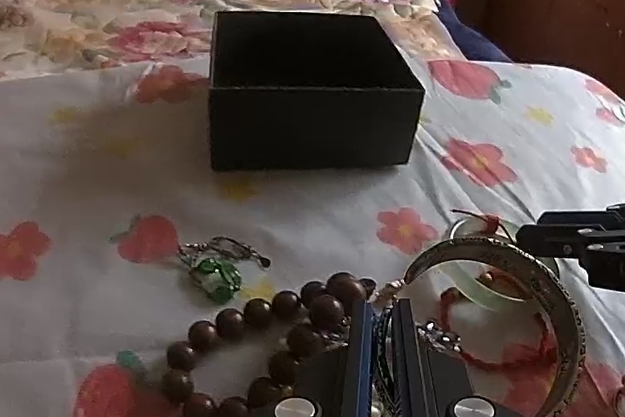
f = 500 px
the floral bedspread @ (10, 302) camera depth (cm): 19
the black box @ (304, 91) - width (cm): 12
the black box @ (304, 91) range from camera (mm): 268
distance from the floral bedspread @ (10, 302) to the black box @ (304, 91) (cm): 19
